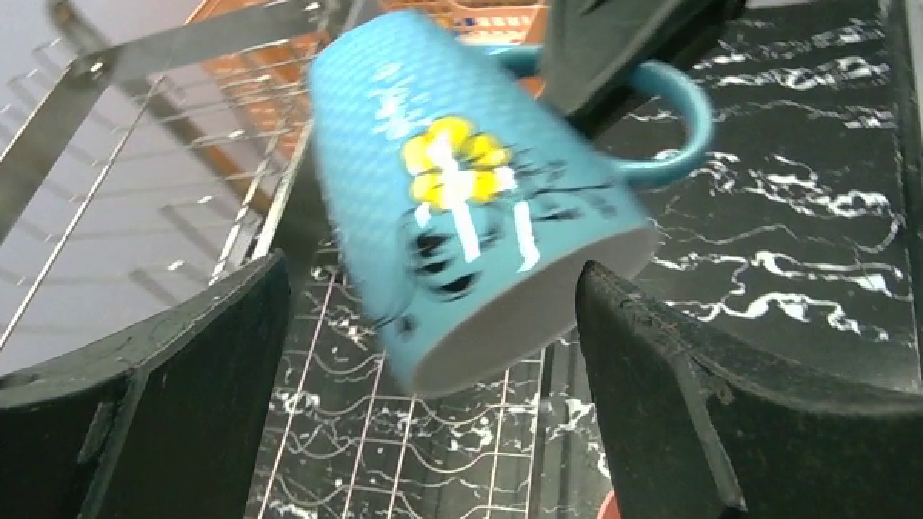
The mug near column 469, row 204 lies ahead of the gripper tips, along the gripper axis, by 0.012 m.
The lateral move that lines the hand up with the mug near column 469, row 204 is 0.010 m to the right.
